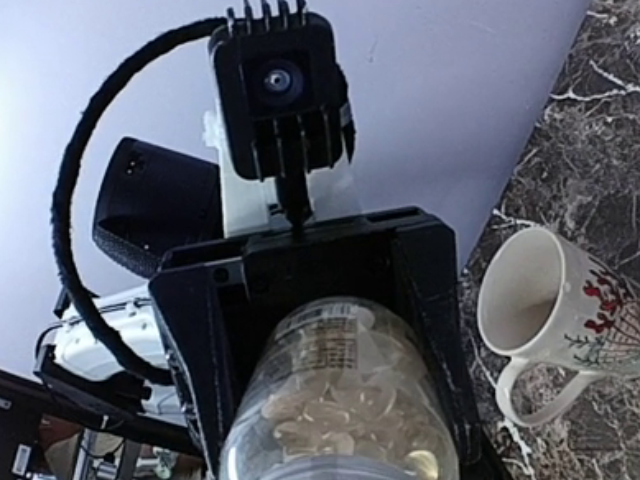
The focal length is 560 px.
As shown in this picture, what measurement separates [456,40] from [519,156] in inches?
6.98

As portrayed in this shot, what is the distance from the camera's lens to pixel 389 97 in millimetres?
655

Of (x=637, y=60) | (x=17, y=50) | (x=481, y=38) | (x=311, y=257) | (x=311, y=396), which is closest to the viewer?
(x=311, y=396)

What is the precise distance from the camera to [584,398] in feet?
1.449

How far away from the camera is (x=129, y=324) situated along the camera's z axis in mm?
379

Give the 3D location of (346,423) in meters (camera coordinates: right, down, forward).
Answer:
(0.005, 0.033, 0.097)

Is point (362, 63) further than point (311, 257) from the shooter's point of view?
Yes

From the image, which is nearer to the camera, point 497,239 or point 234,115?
point 234,115

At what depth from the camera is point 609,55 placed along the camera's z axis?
547mm

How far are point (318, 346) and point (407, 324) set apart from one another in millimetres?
34

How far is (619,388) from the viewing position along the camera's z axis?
0.408m

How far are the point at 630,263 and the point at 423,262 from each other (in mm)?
364

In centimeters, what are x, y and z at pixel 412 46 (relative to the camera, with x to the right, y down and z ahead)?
(10.9, -23.0, 63.8)

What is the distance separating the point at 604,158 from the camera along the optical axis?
0.516m

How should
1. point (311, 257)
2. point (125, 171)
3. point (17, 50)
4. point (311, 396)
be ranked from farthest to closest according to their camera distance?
point (17, 50), point (125, 171), point (311, 257), point (311, 396)

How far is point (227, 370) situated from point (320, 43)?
0.093 m

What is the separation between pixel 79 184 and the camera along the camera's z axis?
0.636 meters

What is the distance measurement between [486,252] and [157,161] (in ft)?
1.640

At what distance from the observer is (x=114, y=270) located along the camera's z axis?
67.7 cm

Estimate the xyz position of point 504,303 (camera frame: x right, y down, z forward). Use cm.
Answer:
(13.8, 4.7, 40.6)

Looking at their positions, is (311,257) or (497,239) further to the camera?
(497,239)

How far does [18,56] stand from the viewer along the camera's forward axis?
1.865ft

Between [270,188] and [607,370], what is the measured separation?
0.314m
